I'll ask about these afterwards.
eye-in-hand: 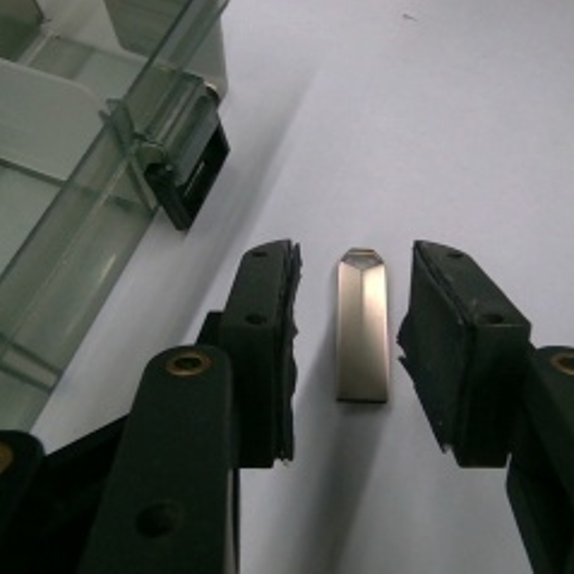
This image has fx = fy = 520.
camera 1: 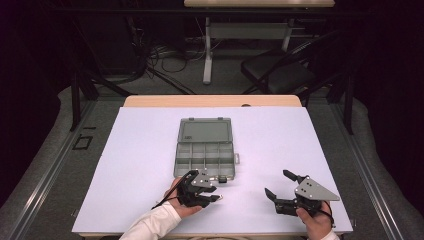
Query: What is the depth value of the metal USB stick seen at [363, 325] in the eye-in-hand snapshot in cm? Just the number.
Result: 12.9
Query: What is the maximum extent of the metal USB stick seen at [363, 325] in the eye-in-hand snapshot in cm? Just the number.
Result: 3.9
